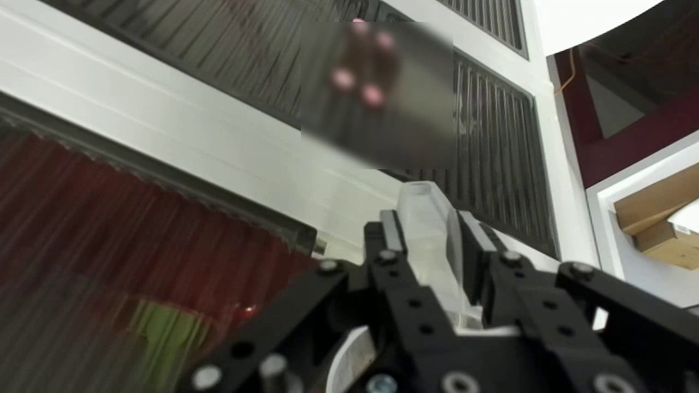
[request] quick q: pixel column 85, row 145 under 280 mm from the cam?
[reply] Yep
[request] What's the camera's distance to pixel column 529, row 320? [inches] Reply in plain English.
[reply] From where the picture was taken, pixel column 529, row 320 is about 3.8 in away.
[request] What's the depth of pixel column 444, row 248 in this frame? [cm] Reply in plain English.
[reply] In camera coordinates, pixel column 444, row 248 has a depth of 16.2 cm.
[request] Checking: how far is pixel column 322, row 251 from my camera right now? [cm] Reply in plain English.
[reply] Measured from the camera, pixel column 322, row 251 is 21.5 cm away.
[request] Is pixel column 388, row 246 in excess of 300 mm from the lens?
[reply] Nope
